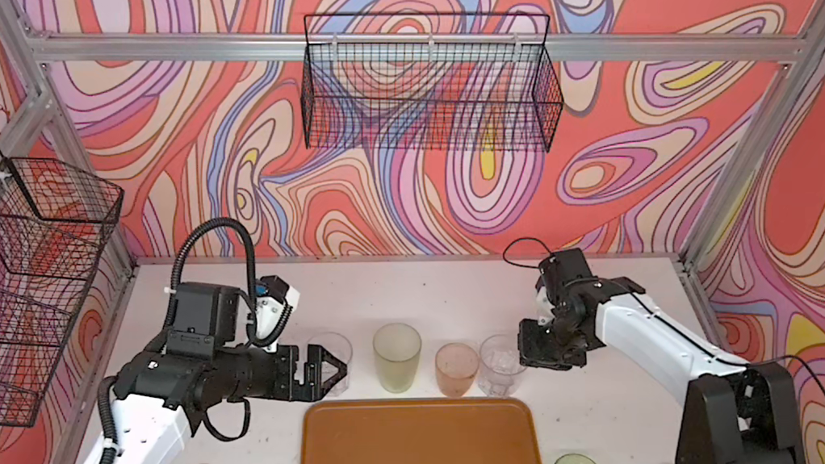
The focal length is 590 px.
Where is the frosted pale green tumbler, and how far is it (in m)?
(397, 344), 0.963 m
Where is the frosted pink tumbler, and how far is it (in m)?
(456, 364), 1.018 m
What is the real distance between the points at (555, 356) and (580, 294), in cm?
15.8
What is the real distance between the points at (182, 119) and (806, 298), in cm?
106.9
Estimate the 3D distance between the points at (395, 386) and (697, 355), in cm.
52.0
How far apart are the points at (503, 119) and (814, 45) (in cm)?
46.9
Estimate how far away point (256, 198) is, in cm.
115.5
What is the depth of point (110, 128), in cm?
102.5
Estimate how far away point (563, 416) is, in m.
0.995
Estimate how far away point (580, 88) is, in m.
0.990
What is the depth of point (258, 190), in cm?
114.7
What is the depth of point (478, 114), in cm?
103.7
